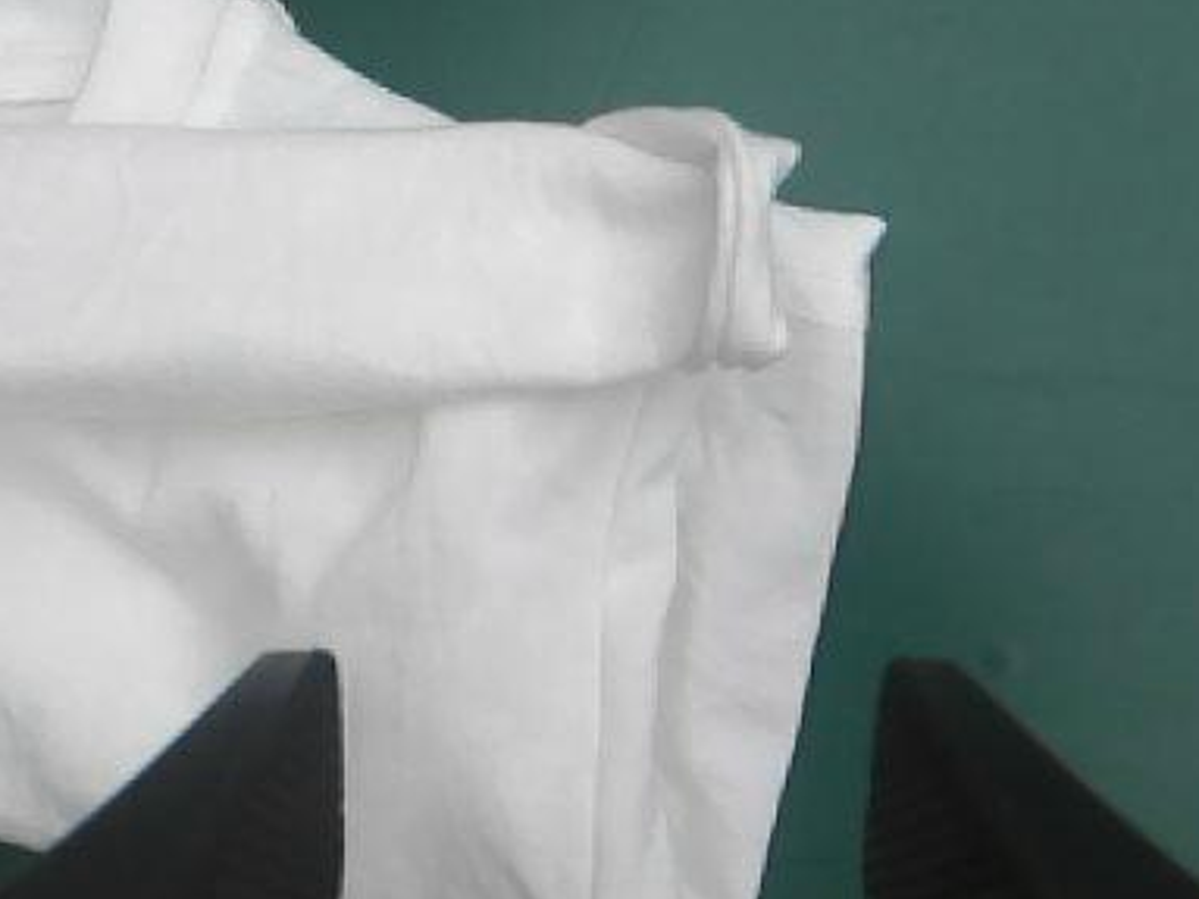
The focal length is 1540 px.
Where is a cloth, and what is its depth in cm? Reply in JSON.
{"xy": [51, 433], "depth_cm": 26.5}
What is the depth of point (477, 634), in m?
0.251
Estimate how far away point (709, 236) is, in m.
0.211
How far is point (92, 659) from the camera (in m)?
0.266
